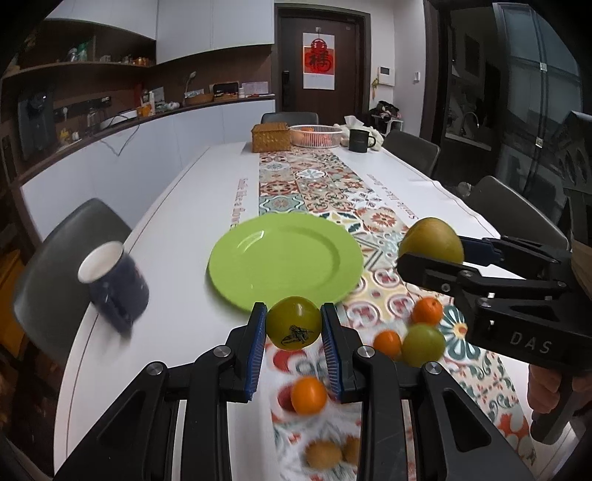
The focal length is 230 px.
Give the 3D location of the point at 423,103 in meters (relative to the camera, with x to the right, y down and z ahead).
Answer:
(1.108, -1.264, 1.392)

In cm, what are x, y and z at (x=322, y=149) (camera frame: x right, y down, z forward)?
(12.4, -43.1, 88.9)

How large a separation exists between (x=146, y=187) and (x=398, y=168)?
4.576 feet

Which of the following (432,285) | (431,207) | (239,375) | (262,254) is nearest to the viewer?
(239,375)

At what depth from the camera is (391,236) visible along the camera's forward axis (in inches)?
15.34

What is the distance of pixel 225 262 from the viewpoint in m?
0.31

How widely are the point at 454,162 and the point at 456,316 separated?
2200 millimetres

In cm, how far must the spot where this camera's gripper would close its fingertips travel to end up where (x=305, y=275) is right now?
17.8

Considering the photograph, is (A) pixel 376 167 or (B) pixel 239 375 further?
(A) pixel 376 167

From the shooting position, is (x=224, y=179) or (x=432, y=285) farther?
(x=224, y=179)

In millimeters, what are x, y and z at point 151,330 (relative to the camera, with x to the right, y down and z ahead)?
(-181, 100, 235)

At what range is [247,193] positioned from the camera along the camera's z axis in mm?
535

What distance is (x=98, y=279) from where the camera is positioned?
0.19m

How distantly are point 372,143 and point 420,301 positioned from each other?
34.07 inches

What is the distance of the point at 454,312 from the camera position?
0.25 metres

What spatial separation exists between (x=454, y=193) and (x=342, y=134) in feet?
5.30

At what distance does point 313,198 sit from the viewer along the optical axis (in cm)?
50.7

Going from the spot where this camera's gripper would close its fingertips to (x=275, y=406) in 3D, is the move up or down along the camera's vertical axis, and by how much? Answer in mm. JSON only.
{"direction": "down", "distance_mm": 109}

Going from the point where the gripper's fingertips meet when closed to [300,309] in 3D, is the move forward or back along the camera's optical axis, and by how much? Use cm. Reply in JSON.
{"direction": "back", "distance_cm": 2.5}

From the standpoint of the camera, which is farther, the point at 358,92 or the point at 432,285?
the point at 358,92

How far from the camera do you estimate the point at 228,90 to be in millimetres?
1608

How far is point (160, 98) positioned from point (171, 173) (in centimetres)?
92.0

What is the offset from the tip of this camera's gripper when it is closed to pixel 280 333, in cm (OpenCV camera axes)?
(-0.6, 0.4, -2.8)

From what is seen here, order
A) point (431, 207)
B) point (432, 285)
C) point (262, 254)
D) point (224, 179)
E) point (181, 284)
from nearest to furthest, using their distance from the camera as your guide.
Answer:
point (432, 285) < point (181, 284) < point (262, 254) < point (431, 207) < point (224, 179)

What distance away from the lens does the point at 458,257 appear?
4.47 inches

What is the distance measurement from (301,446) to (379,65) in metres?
2.66

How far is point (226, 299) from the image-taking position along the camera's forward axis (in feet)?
0.92
